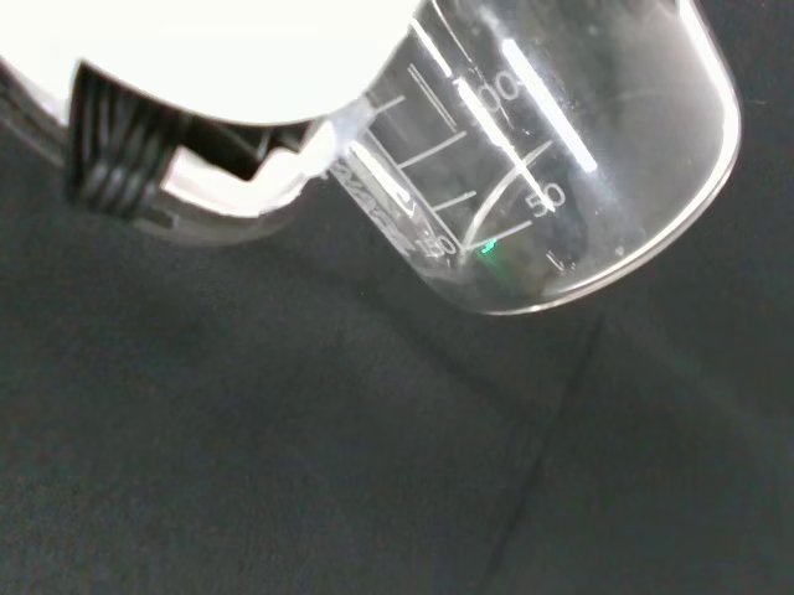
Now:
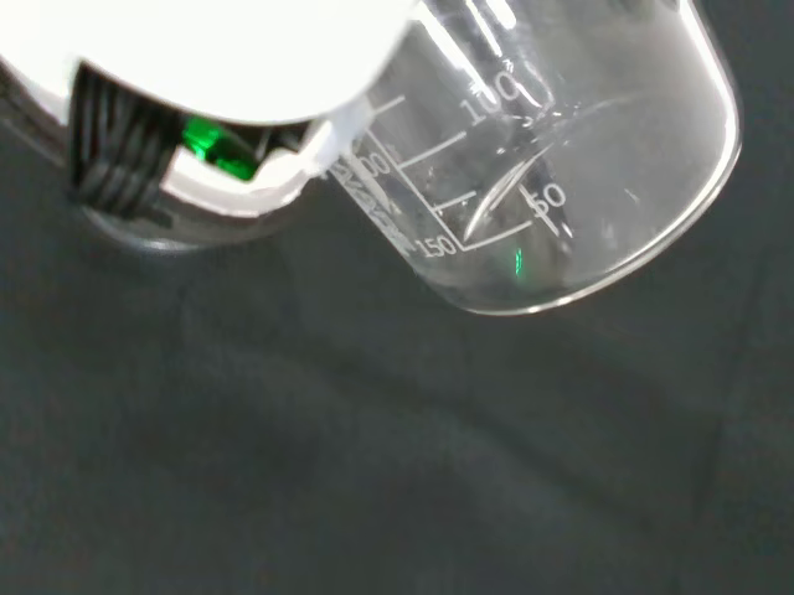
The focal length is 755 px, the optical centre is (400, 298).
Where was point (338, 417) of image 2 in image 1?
[229, 284]
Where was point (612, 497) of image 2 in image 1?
[494, 381]
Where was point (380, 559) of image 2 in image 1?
[263, 431]
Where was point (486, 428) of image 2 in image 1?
[383, 307]
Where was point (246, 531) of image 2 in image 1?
[120, 397]
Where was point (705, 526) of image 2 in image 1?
[573, 411]
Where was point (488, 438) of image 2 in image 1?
[383, 317]
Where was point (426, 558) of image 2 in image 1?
[309, 432]
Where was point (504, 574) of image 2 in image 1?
[384, 449]
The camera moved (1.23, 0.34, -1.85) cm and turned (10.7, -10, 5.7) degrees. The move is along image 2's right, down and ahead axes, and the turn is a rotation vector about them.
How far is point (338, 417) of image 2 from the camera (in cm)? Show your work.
Match in image 1: (229, 284)
Lens distortion: small
With the camera's turn undone = (229, 284) rotated by (-10.7, 10, -5.7) degrees = (369, 435)
Disparity in x = 369 - 338 = 31 px
Pixels from centre = 369 - 400 = -31 px
Depth = (focal length · move right - pixels from centre · move ahead) / disparity = (755 · 1.23 - (-31) · (-1.85)) / 31 = (928.65 - 57.35) / 31 = 871.3 / 31 = 28.1 cm
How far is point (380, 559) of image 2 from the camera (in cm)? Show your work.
Match in image 1: (263, 431)
Lens distortion: small
With the camera's turn undone = (263, 431) rotated by (-10.7, 10, -5.7) degrees = (414, 587)
Disparity in x = 414 - 380 = 34 px
Pixels from centre = 414 - 400 = 14 px
Depth = (focal length · move right - pixels from centre · move ahead) / disparity = (755 · 1.23 - 14 · (-1.85)) / 34 = (928.65 - (-25.9)) / 34 = 954.55 / 34 = 28.1 cm
